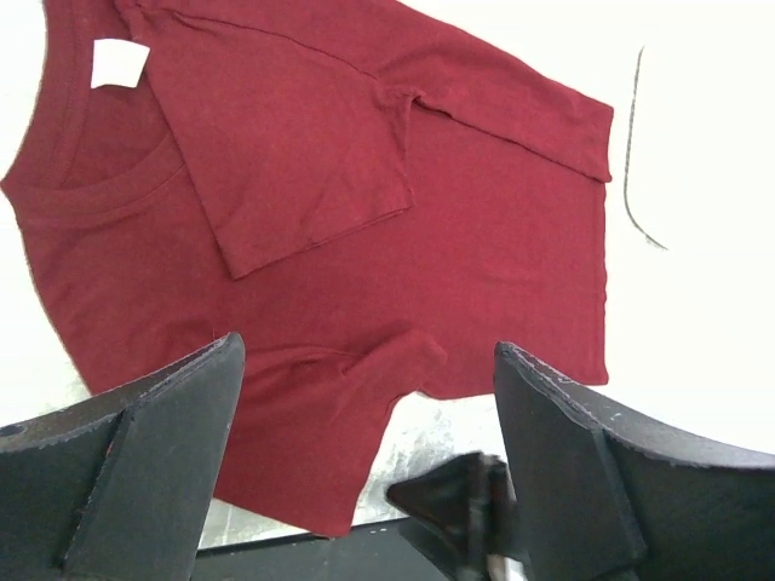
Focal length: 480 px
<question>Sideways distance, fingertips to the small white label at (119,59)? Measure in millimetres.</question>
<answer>164 millimetres left</answer>
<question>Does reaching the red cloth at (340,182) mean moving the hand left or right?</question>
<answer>left</answer>
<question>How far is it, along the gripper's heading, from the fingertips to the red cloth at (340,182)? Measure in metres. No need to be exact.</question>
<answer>0.24 metres</answer>
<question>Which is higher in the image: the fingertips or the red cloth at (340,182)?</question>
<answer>the red cloth at (340,182)</answer>
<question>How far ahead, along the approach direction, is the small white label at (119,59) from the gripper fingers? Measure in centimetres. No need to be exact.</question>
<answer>22 centimetres</answer>
